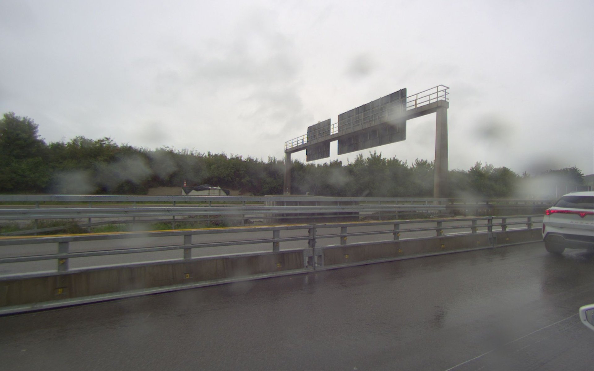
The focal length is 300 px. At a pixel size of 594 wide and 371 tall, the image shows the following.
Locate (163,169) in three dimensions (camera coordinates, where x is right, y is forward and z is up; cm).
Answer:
(-1609, 3605, 206)

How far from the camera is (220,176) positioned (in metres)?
39.8

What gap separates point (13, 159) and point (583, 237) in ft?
129

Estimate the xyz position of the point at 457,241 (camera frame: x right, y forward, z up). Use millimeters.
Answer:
(4260, 8195, -1404)

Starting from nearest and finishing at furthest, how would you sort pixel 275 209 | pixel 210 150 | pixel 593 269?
pixel 593 269
pixel 275 209
pixel 210 150

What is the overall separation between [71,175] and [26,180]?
3.58m

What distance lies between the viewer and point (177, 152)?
36.4 metres

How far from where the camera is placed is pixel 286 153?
41.2m

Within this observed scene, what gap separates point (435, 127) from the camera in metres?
21.3

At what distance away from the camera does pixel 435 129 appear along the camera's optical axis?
70.0 feet

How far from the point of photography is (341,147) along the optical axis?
32511mm

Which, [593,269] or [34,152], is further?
[34,152]

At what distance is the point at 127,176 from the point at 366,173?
33037 millimetres

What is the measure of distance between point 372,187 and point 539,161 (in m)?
42.3

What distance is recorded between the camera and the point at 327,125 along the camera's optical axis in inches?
1383

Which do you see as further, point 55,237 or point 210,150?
point 210,150

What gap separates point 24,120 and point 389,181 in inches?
1928

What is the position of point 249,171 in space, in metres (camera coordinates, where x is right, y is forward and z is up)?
(-6.69, 41.23, 2.08)

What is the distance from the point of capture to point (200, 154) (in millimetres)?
38485

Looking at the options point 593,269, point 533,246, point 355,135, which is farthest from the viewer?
point 355,135

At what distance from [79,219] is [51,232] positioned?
2.15 metres

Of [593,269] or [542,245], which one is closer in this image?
[593,269]

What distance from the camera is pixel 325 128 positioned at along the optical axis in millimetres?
34879
